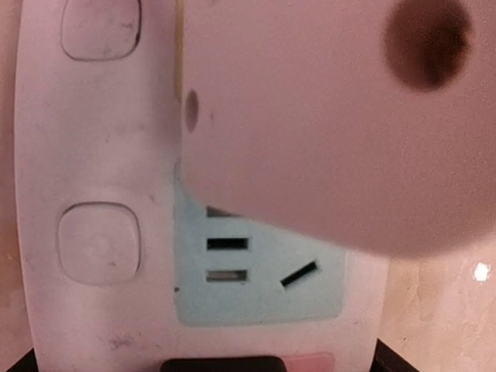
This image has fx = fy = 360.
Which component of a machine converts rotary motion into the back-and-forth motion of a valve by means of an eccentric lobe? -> A cam
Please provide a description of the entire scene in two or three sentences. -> A pale power strip with rounded square buttons along its left side and a light blue socket panel lies on a smooth, shiny surface. A blurry, pale object with a dark round recess is close to the camera and covers part of the strip. Dark shapes are visible along the bottom edge of the view.
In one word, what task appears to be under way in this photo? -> Plugging
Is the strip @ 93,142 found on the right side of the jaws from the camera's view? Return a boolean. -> false
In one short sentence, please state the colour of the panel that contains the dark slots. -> The panel containing the slots is light blue.
